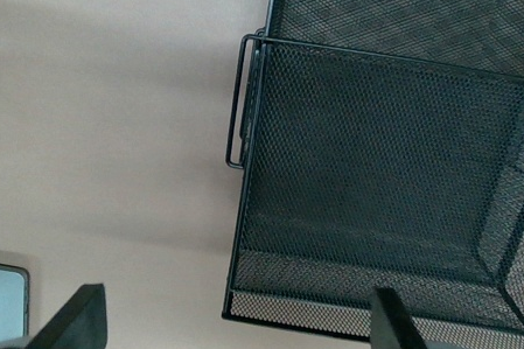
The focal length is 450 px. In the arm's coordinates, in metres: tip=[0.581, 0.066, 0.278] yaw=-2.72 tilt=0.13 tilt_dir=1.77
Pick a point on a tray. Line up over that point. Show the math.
Tray: pixel (247, 131)
Spot straight below the gripper: (266, 124)
Gap right in the image ~ -0.008 m
Gap up in the image ~ 0.026 m
Image right, in the arm's axes = (cos(yaw), sin(yaw)) = (cos(-2.72), sin(-2.72)) = (-0.912, -0.409)
Image up, in the arm's axes = (-sin(yaw), cos(yaw)) = (0.409, -0.912)
Move = gap right * image right + gap up * image up = -0.008 * (-0.912, -0.409) + 0.026 * (0.409, -0.912) = (0.018, -0.020) m
Goal = tip + move = (0.581, 0.066) + (0.018, -0.020) = (0.599, 0.046) m
Length of the move = sqrt(0.018**2 + (-0.020)**2) = 0.027 m
Lined up before moving (within 0.02 m)? 0.027 >= 0.02, so no
